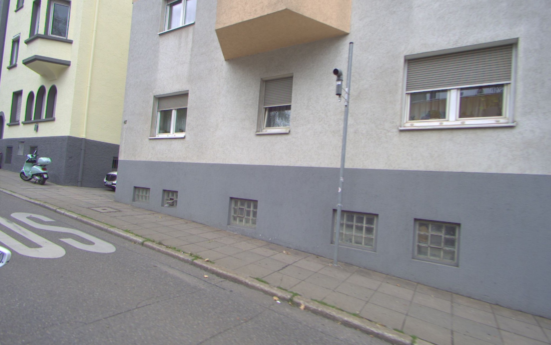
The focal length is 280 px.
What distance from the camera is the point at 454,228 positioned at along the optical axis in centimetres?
483

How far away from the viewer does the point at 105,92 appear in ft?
44.5

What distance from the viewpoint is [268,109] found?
7192 millimetres

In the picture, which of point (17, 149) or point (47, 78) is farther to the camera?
point (17, 149)

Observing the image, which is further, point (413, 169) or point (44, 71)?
point (44, 71)

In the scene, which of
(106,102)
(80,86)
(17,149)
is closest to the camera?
(80,86)

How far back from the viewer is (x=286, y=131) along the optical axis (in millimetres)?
6750

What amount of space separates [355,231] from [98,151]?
12.8m

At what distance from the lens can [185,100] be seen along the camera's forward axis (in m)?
8.68

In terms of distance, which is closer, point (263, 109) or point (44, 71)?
point (263, 109)

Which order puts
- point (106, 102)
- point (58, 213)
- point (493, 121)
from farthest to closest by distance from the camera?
point (106, 102) > point (58, 213) > point (493, 121)

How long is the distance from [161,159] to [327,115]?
17.9ft

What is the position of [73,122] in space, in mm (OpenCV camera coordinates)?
(-8964, -2442, 12476)

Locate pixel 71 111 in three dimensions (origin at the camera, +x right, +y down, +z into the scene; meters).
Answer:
(-8.99, -2.88, 12.42)

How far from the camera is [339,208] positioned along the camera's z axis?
5514 mm

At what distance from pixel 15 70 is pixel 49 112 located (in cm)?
573

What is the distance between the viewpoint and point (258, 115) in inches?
277

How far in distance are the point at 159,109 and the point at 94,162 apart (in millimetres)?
6261

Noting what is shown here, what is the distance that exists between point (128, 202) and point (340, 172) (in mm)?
7339

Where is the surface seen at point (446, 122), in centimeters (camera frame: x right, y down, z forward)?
(304, -100, 508)

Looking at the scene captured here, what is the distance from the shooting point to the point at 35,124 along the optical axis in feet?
47.1

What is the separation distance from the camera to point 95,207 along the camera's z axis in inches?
335

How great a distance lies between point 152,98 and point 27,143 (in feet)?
33.7
